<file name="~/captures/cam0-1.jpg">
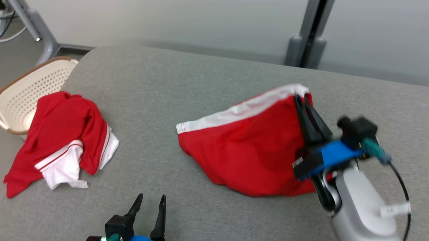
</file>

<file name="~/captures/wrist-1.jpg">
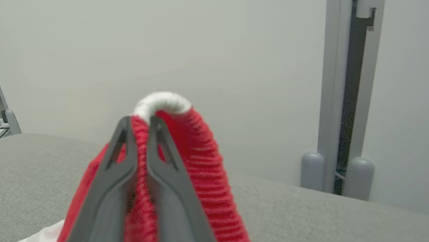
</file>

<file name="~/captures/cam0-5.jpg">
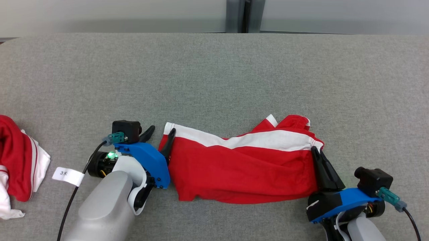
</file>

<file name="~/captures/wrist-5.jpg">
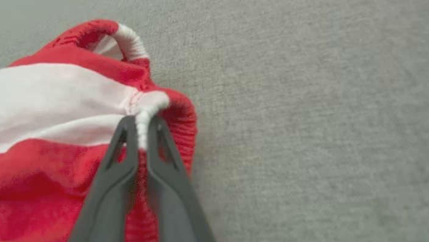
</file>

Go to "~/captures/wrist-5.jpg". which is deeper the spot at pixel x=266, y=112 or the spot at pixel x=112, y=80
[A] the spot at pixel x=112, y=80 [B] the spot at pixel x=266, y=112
B
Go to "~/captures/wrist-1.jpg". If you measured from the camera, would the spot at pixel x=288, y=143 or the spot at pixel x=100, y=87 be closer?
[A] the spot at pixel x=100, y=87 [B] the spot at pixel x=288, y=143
B
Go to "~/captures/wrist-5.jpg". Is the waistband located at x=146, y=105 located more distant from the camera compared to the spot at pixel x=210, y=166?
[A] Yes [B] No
B
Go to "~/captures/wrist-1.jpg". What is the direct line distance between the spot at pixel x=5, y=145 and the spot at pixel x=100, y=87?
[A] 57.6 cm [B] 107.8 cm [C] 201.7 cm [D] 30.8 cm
D
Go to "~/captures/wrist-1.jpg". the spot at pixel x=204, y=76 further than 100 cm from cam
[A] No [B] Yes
A
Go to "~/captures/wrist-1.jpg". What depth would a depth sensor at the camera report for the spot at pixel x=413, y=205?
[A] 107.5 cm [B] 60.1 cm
B
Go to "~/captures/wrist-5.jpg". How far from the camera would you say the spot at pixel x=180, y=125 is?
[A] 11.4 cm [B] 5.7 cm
A
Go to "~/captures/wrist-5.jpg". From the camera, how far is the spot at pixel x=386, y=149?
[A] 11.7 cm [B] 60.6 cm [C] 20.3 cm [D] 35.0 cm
A
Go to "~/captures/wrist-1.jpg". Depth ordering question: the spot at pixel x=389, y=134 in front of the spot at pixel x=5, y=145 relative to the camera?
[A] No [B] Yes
A
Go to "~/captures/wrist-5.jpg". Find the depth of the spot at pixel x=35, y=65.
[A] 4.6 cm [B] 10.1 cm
B
